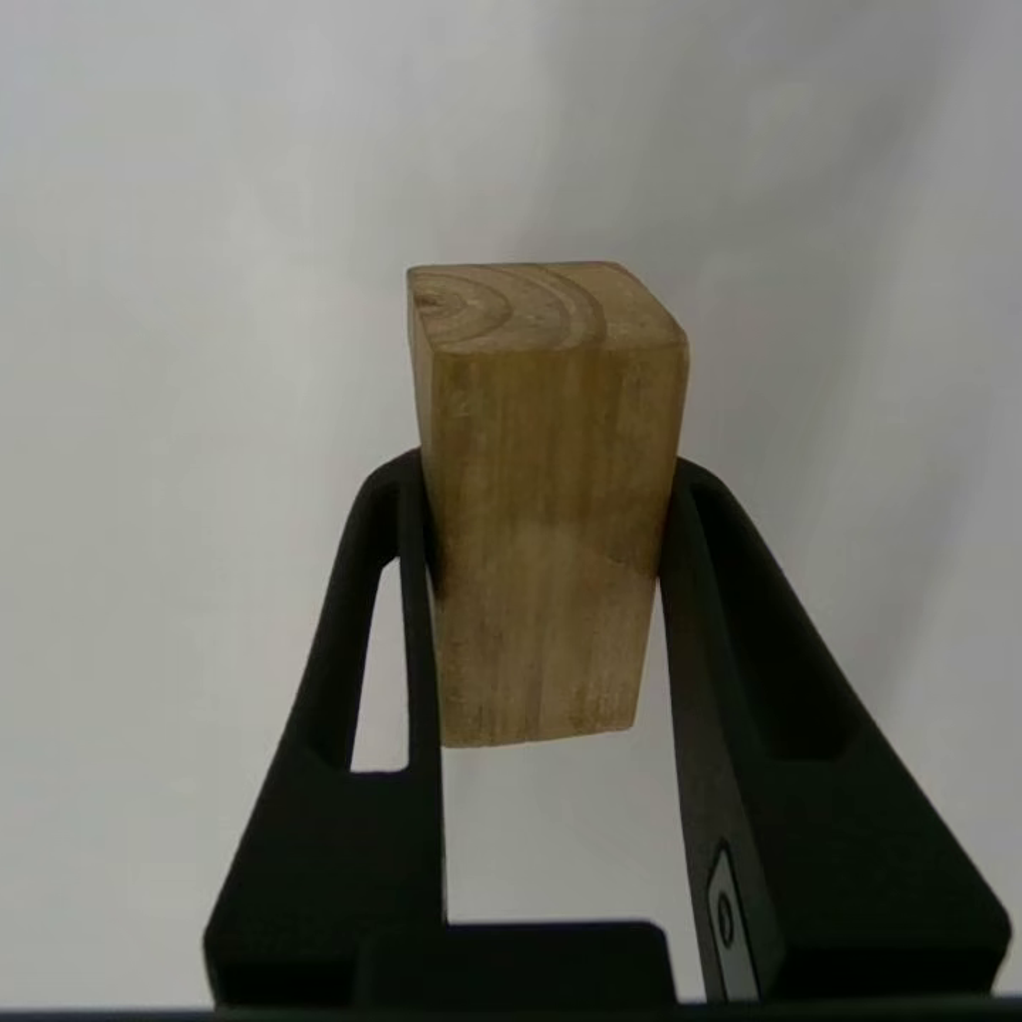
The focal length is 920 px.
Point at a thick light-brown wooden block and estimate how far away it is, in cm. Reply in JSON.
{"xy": [547, 338], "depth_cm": 9.9}
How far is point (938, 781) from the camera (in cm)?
22.3
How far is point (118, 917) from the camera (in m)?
0.274
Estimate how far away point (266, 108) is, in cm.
17.0
